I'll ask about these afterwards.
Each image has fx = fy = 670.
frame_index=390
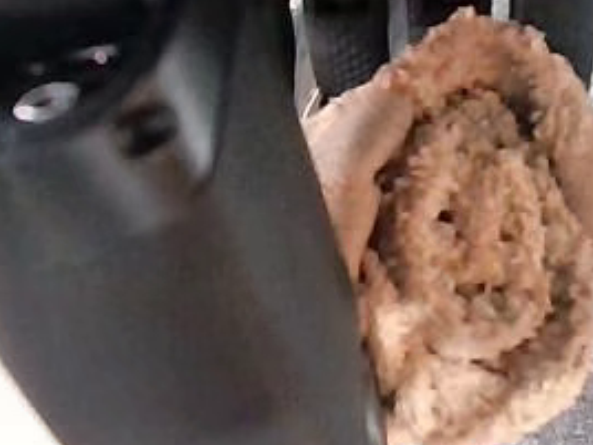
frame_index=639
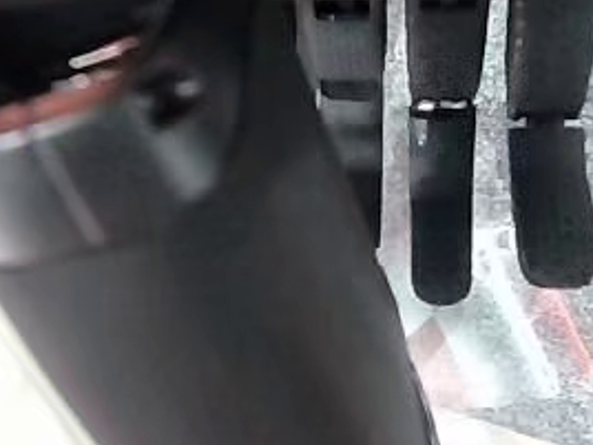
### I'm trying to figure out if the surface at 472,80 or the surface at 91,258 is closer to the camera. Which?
the surface at 91,258

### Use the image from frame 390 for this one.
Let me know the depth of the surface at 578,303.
roughly 3.3 in

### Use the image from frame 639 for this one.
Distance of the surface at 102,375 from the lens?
roughly 2.9 in

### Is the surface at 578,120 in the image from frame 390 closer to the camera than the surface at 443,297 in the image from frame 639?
yes

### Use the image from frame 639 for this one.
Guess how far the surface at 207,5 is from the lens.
roughly 2.4 in

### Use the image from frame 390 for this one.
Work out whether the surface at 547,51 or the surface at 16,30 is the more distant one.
the surface at 547,51

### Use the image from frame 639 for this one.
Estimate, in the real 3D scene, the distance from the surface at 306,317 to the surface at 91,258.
roughly 0.9 in

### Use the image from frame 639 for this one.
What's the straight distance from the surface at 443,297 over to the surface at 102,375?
roughly 3.6 in

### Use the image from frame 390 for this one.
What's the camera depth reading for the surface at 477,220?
roughly 3.2 in

